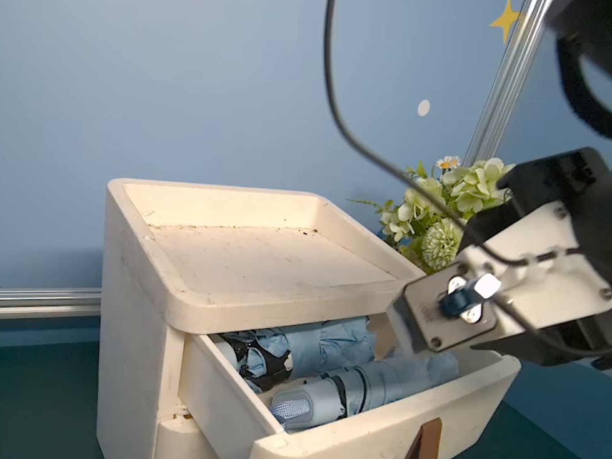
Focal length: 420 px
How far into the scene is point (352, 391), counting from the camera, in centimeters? 27.4 cm
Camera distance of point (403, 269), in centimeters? 39.9 cm
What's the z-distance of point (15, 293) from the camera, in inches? 19.6 in
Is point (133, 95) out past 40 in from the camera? no
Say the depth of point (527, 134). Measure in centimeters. 78.4 cm
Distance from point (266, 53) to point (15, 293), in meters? 0.450 m
